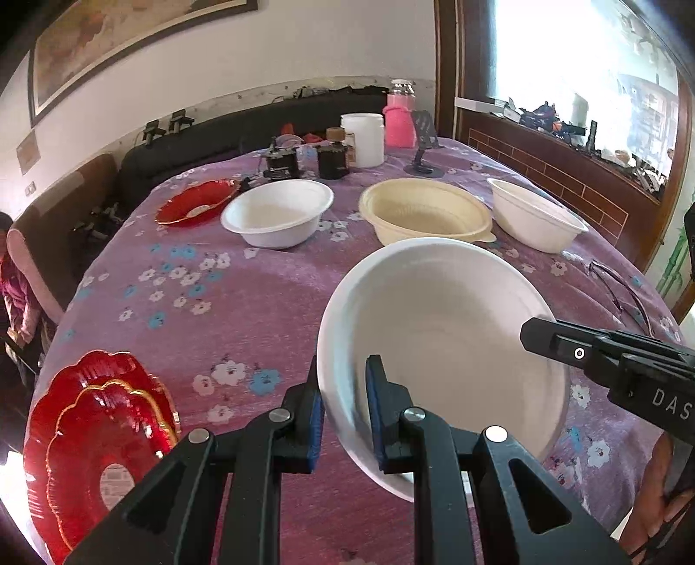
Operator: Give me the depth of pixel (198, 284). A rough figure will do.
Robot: 26 centimeters.
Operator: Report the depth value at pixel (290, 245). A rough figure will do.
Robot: 29 centimeters.
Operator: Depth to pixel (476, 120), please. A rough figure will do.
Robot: 109 centimeters.
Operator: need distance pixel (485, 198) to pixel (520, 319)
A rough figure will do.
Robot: 34 centimeters.
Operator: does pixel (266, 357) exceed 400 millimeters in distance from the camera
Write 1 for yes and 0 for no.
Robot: 0
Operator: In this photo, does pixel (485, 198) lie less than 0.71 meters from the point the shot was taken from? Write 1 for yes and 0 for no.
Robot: 1
